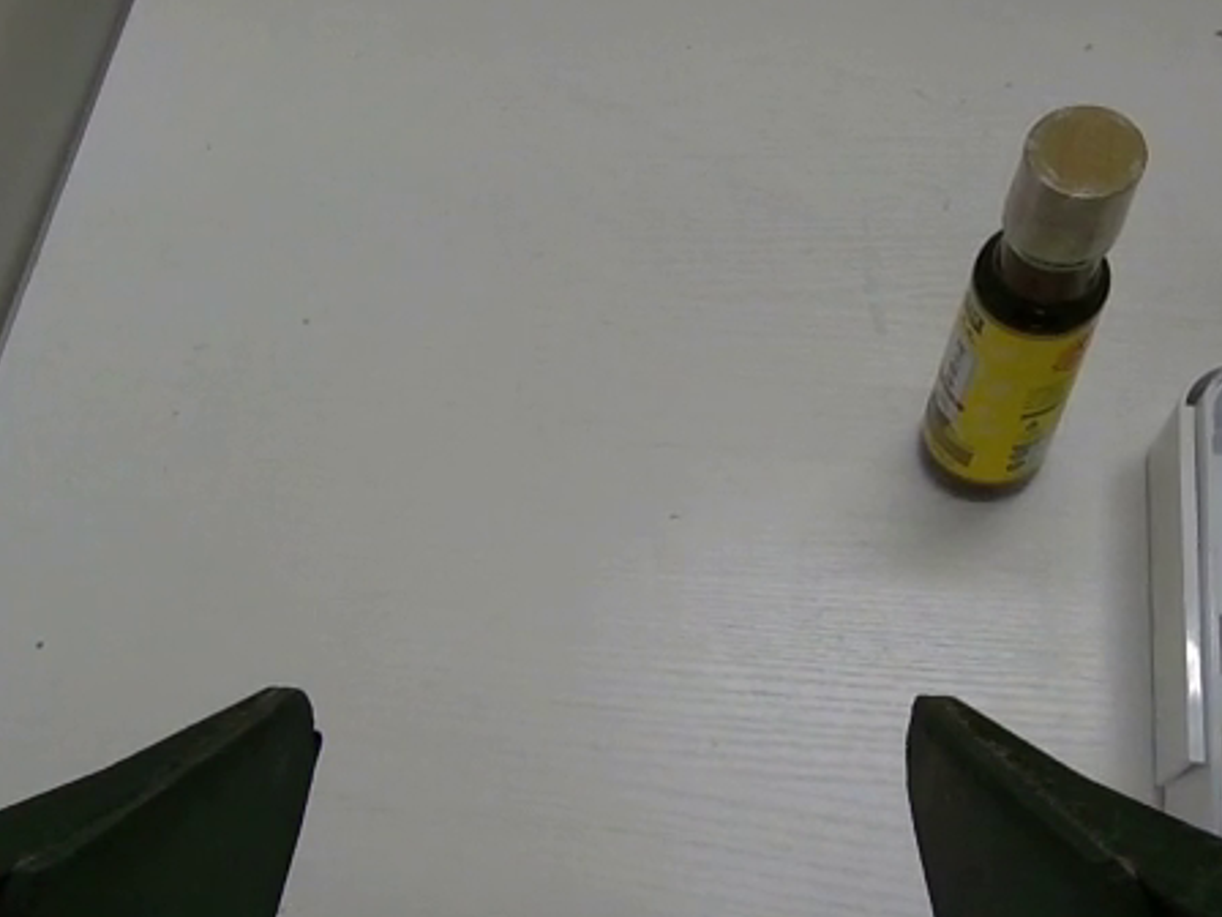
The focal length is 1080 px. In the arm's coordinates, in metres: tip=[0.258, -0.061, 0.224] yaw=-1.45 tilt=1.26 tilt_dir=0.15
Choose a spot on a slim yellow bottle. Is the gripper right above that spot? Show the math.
Slim yellow bottle: at (1040, 274)
Where the gripper would land: (684, 890)
Error right in the image ~ 0.099 m
Error up in the image ~ 0.139 m
Image right, in the arm's axes = (cos(yaw), sin(yaw)) = (cos(-1.45), sin(-1.45)) = (0.121, -0.993)
Image up, in the arm's axes = (-sin(yaw), cos(yaw)) = (0.993, 0.121)
Move = error right * image right + error up * image up = 0.099 * (0.121, -0.993) + 0.139 * (0.993, 0.121) = (0.150, -0.081) m
Goal = tip + move = (0.258, -0.061) + (0.150, -0.081) = (0.408, -0.142) m
Distance to move = sqrt(0.150**2 + (-0.081)**2) = 0.170 m
Lined up (within 0.02 m)? 0.170 >= 0.02, so no
